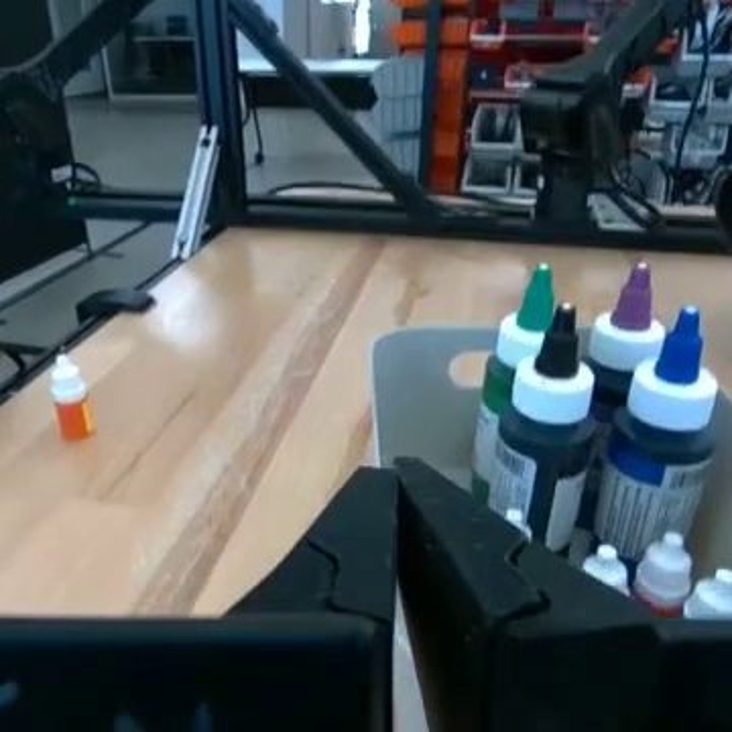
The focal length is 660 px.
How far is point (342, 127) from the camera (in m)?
0.656
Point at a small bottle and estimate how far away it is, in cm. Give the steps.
Pixel: (66, 377)
Opposite edges: (61, 354), (79, 437)
Size in pixels = √((79 − 61)² + (437 − 354)²) = 85 px
Physical size ≈ 4.9 cm
Distance from the camera = focal length × physical size ÷ size in pixels = 660 × 4.9 ÷ 85 = 38.0 cm
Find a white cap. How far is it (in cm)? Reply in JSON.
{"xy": [661, 586], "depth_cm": 22.6}
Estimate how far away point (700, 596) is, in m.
0.215
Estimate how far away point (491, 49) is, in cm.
211.0
